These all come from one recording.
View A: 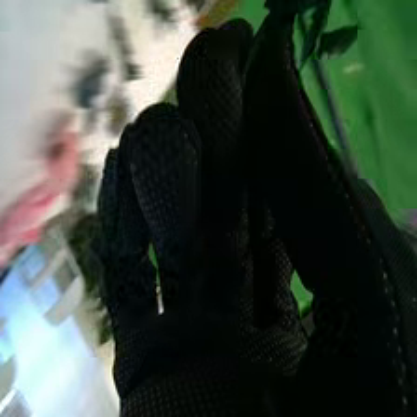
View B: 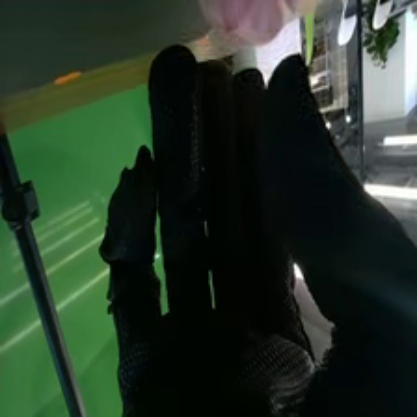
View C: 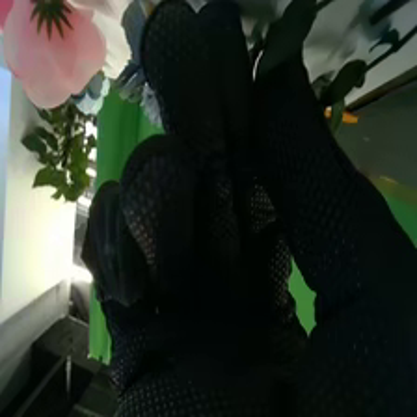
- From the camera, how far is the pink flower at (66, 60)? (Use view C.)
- about 0.107 meters
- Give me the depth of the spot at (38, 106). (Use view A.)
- about 0.181 meters
